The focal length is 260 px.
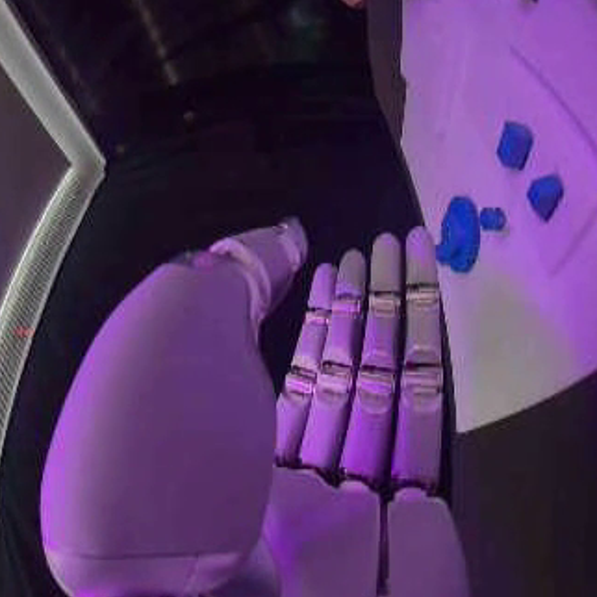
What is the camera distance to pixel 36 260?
0.94m

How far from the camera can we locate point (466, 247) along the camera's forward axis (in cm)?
21.7

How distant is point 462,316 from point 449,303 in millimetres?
31

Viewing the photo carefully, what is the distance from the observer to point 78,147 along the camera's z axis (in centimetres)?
118.6

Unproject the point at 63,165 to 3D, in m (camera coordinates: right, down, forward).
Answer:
(-1.503, -0.763, 1.091)

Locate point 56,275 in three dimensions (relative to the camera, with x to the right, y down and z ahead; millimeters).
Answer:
(-1488, -149, 1074)

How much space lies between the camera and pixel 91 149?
4.206 feet

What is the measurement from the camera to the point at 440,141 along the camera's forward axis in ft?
0.83

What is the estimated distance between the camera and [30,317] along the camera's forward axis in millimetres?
909

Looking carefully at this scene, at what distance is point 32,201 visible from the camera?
0.91 meters

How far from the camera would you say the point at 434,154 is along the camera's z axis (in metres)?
0.27

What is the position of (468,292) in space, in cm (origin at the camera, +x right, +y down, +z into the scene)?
(17.7, -0.8, 23.2)

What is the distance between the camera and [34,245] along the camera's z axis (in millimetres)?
930
